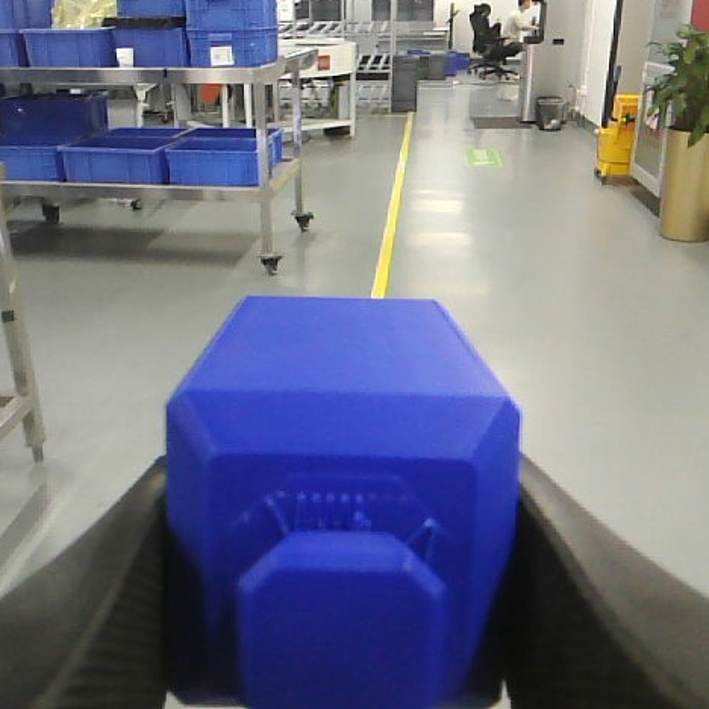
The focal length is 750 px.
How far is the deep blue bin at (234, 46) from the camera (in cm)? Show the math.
True size ≈ 39.1 cm
Opposite edges: (190, 46), (277, 46)
Apparent size = 277 − 190 = 87 px
Distance = focal length × true size ÷ apparent size = 750 × 39.1 ÷ 87 = 337.1 cm
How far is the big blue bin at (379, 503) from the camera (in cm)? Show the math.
True size ≈ 4.5 cm
Opposite edges: (168, 503), (515, 503)
Apparent size = 515 − 168 = 347 px
Distance = focal length × true size ÷ apparent size = 750 × 4.5 ÷ 347 = 9.7 cm
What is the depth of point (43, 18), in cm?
329.5
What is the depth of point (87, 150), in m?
3.195
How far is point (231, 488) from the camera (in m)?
0.088
